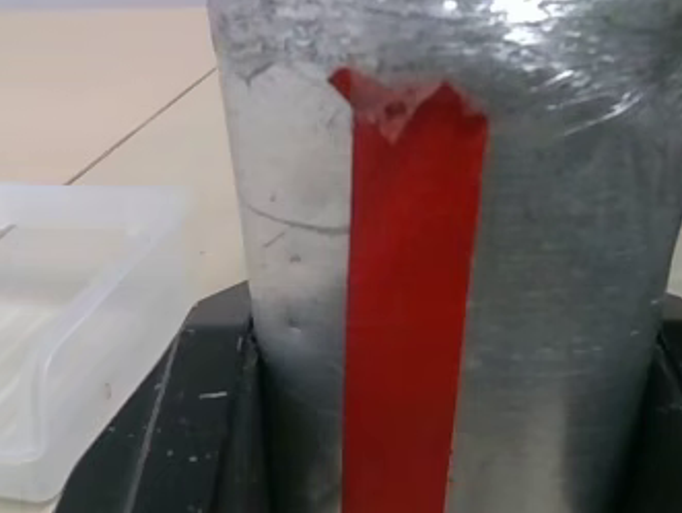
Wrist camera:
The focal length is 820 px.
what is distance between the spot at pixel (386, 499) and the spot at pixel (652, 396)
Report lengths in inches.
1 inch
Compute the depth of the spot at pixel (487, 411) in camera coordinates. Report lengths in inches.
3 inches
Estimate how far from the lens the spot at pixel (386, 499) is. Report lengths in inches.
3 inches
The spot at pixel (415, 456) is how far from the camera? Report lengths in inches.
3 inches
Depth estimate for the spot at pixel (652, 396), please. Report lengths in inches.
3 inches
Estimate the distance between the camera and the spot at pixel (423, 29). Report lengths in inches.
2 inches
